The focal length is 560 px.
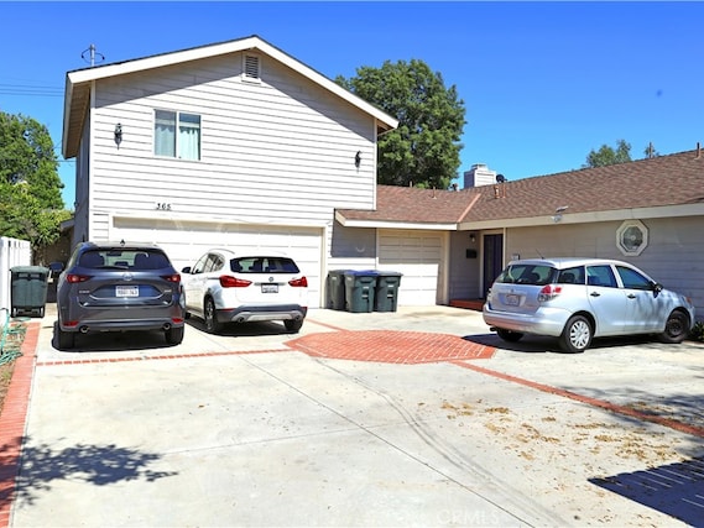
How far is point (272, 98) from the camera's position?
1541 centimetres

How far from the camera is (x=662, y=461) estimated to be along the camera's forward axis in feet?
14.8

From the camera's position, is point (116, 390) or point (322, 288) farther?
point (322, 288)

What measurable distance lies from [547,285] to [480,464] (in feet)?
17.6

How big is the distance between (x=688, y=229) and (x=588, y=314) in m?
4.18

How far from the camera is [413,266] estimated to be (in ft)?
57.5

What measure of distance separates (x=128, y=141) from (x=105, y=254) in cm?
593

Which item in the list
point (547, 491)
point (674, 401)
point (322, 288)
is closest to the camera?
point (547, 491)

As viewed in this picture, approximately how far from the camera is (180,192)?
14.2 meters

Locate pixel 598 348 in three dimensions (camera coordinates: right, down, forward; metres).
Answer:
(4.49, 1.54, 10.18)

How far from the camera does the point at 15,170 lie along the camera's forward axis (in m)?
51.4

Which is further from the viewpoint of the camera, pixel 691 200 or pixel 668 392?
pixel 691 200

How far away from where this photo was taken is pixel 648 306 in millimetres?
10120

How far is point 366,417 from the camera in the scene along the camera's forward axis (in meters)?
5.64

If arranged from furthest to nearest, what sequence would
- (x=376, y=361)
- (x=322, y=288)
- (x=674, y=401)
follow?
(x=322, y=288) > (x=376, y=361) > (x=674, y=401)

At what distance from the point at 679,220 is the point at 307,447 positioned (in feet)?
34.8

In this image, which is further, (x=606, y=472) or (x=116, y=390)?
(x=116, y=390)

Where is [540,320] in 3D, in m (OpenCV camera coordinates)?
(3.06, 0.93, 9.09)

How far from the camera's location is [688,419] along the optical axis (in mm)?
5692

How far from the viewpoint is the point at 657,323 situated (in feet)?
33.8

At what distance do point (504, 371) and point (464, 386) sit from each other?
1.20 metres

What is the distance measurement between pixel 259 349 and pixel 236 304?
113cm

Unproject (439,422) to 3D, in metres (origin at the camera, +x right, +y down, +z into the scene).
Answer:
(0.86, 1.54, 5.47)
